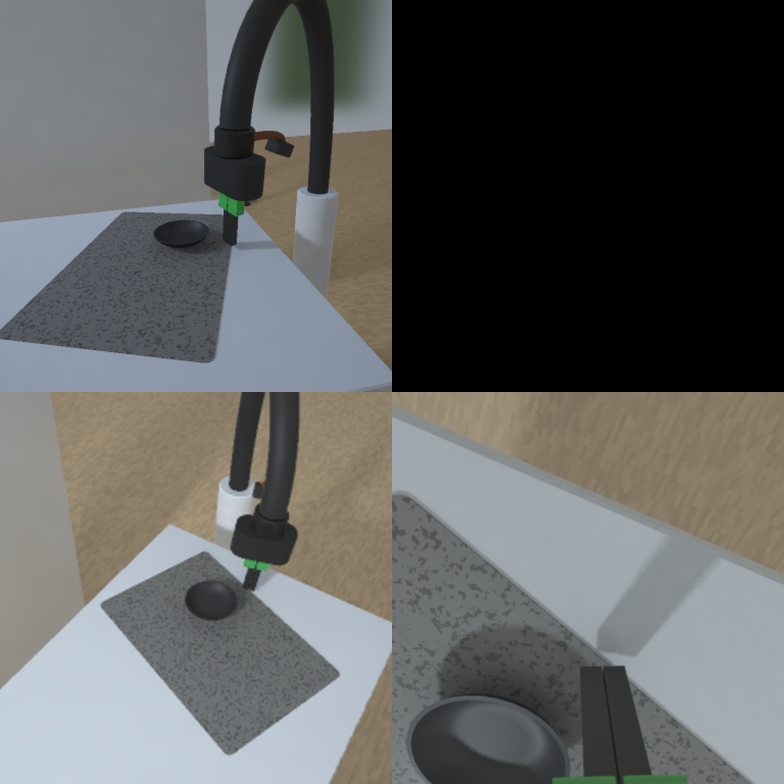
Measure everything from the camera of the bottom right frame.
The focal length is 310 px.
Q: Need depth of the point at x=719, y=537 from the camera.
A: 757 mm
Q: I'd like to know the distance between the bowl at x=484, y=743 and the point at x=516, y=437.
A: 669 mm
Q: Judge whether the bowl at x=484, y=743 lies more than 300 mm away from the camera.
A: nope
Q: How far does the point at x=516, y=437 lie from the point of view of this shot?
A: 689 mm
